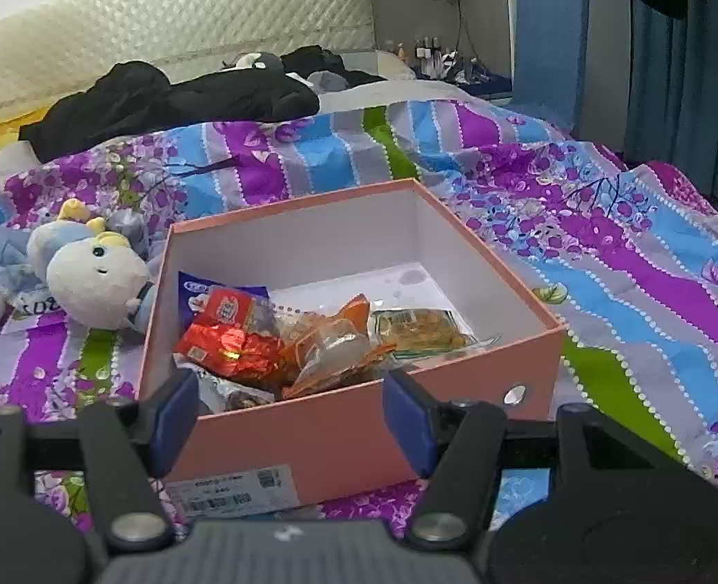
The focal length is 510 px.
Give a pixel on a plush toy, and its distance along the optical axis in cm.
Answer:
(96, 272), 53.2 cm

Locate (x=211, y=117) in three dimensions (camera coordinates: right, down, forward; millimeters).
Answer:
(-297, -357, 975)

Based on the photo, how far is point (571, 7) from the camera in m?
1.46

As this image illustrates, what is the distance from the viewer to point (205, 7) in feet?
5.82

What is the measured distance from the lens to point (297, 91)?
1.09m

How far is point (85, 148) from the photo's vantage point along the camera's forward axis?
0.95 metres

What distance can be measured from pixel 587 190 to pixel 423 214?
0.34m

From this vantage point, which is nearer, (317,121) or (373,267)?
(373,267)

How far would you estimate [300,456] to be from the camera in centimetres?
34.7

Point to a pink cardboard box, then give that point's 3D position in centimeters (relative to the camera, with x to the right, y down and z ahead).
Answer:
(352, 438), at (-0.3, 10.2, 34.9)

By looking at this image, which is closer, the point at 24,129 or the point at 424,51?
the point at 24,129

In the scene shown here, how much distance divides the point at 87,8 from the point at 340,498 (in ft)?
6.83

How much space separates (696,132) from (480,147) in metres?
1.72

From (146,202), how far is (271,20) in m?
1.46

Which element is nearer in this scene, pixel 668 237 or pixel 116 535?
pixel 116 535

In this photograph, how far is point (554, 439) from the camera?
87 mm

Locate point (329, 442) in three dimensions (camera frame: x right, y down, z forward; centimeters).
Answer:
(-1.9, 10.5, 34.6)

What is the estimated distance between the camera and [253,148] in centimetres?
85.0

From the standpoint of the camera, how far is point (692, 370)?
43.7 cm
